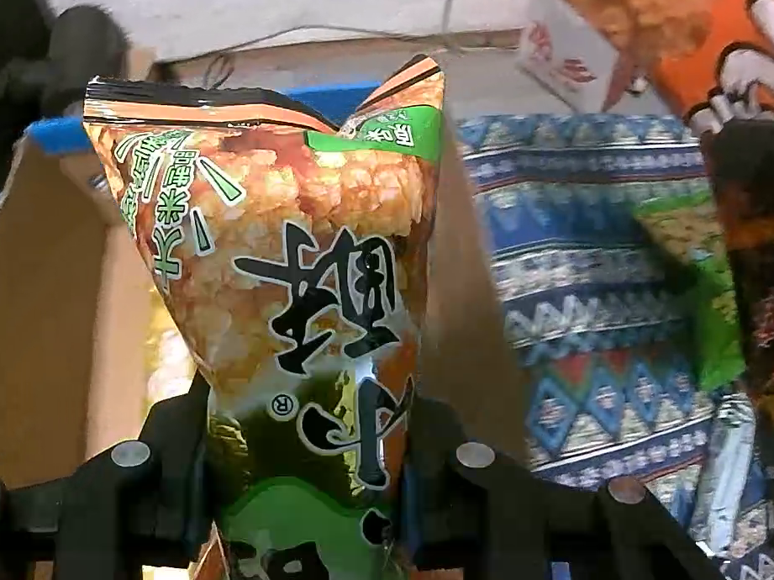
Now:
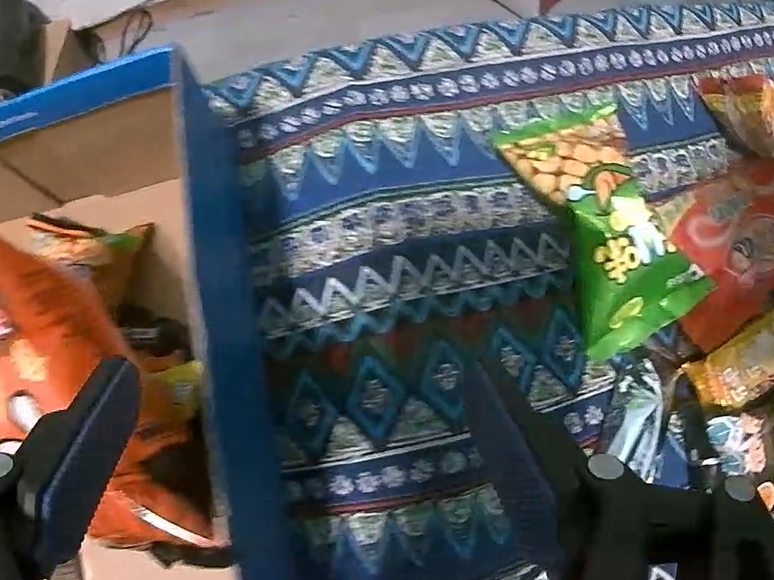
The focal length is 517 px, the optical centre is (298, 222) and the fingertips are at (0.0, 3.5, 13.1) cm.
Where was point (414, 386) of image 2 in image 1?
[583, 404]
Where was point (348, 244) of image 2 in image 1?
[527, 283]
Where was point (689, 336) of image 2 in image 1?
[770, 374]
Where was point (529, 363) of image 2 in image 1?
[657, 392]
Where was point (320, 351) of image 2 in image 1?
[503, 372]
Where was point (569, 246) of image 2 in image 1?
[682, 301]
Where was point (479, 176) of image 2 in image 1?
[619, 238]
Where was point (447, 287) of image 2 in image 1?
[603, 325]
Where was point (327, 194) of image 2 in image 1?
[507, 239]
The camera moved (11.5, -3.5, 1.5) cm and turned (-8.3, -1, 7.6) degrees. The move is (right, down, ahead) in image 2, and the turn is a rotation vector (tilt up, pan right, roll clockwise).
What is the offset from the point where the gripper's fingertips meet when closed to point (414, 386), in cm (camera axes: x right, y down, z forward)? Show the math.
Same point in image 1: (583, 404)
Lens distortion: too large to triangulate
Estimated depth ≈ 23.2 cm
Right of the camera ≈ 5.5 cm
Down from the camera ≈ 7.7 cm
Offset = (right, down, depth) − fingertips = (5.5, 7.7, 23.2) − (0.0, 3.5, 13.1) = (5.5, 4.2, 10.1) cm
Between the fingers? no
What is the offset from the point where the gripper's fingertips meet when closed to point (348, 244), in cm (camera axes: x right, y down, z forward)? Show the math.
Same point in image 1: (527, 283)
Lens distortion: too large to triangulate
Estimated depth ≈ 26.6 cm
Right of the camera = (x − centre x) × depth / focal length = (348 − 298) × 26.6 / 517 = 2.6 cm
Down from the camera = (y − centre y) × depth / focal length = (244 − 222) × 26.6 / 517 = 1.1 cm
Offset = (right, down, depth) − fingertips = (2.6, 1.1, 26.6) − (0.0, 3.5, 13.1) = (2.6, -2.4, 13.5) cm
Between the fingers? no
